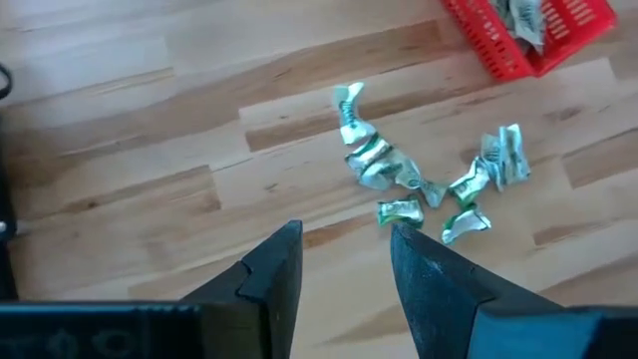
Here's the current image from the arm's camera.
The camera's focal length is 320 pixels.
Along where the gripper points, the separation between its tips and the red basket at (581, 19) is 27 centimetres.
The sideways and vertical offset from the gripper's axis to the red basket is 26 centimetres to the right and 10 centimetres up.
